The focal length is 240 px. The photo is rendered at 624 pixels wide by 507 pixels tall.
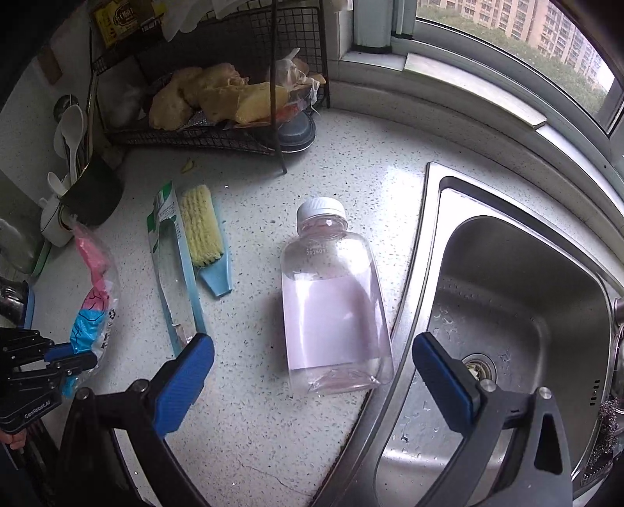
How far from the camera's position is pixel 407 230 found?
21.1 cm

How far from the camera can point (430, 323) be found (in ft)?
1.140

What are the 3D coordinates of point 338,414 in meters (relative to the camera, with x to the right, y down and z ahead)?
(0.018, 0.113, 0.156)

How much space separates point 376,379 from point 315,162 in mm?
223

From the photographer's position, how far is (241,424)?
0.509ft

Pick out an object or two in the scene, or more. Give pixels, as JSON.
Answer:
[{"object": "clear capped plastic bottle", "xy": [332, 308]}, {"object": "steel sink", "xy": [527, 312]}]

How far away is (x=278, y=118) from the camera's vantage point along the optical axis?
0.197 meters

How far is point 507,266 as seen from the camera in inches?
11.06

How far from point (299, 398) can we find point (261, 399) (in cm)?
3.1

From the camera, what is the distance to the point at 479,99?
19.2 cm

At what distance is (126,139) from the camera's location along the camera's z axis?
274mm

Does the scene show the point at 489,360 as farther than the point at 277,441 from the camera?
Yes

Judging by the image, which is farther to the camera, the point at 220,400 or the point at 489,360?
the point at 489,360

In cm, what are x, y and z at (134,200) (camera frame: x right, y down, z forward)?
(-25.3, -9.3, 25.7)

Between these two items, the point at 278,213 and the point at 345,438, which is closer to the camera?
the point at 345,438

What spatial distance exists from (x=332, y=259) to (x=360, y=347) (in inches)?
2.25

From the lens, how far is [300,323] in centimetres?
13.9

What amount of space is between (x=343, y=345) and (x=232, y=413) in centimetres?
11.4
